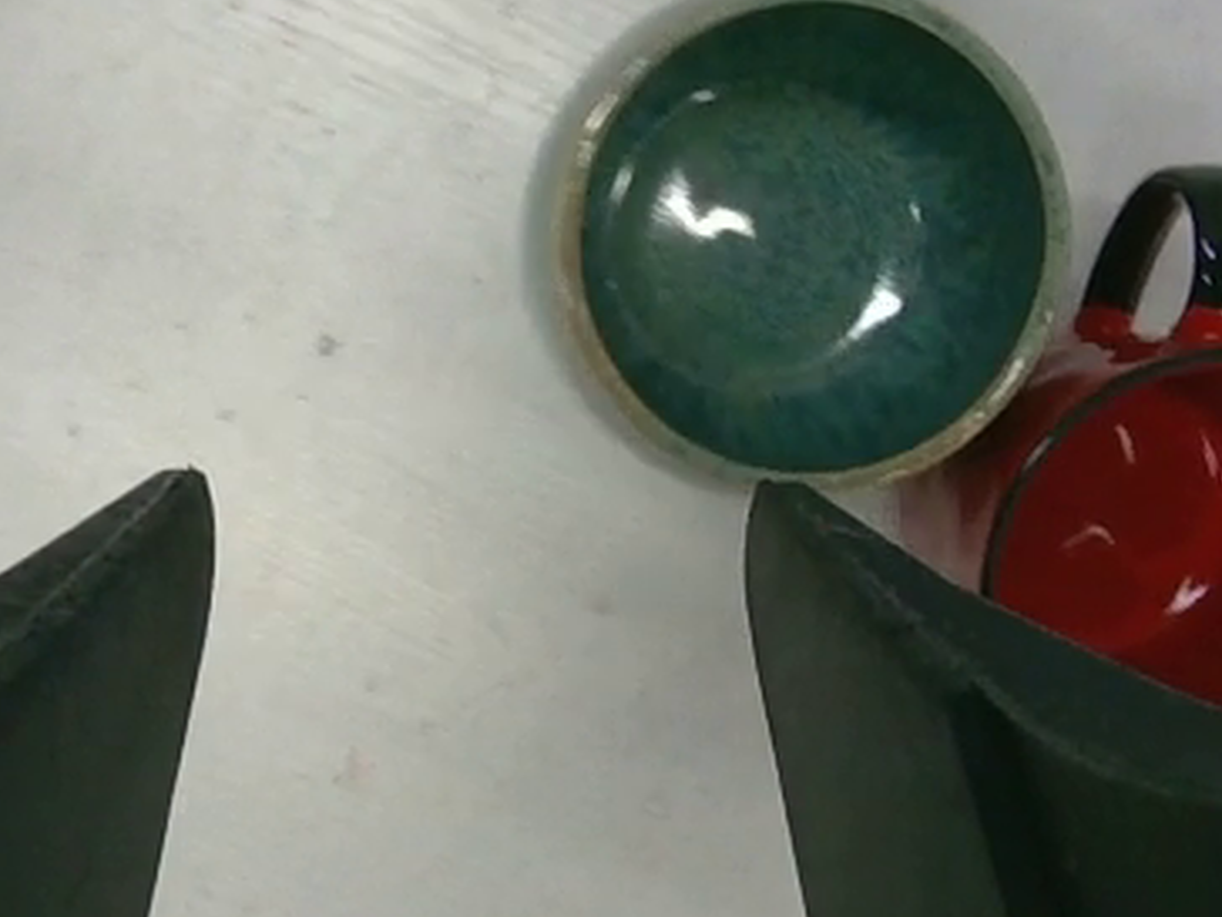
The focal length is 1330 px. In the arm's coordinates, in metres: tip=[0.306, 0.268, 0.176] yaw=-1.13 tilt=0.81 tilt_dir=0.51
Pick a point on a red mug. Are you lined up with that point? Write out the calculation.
Red mug: at (1216, 508)
Spot straight below the gripper: (542, 370)
Offset right in the image ≈ 0.156 m
Offset up in the image ≈ -0.030 m
Image right, in the arm's axes = (cos(yaw), sin(yaw)) = (cos(-1.13), sin(-1.13)) = (0.427, -0.904)
Image up, in the arm's axes = (-sin(yaw), cos(yaw)) = (0.904, 0.427)
Move = offset right × image right + offset up × image up = 0.156 × (0.427, -0.904) + (-0.030) × (0.904, 0.427) = (0.039, -0.154) m
Target = tip + move = (0.306, 0.268) + (0.039, -0.154) = (0.345, 0.114) m
Length of the move = √(0.039² + (-0.154)²) = 0.159 m
Lined up (within 0.02 m)? 0.159 ≥ 0.02, so no
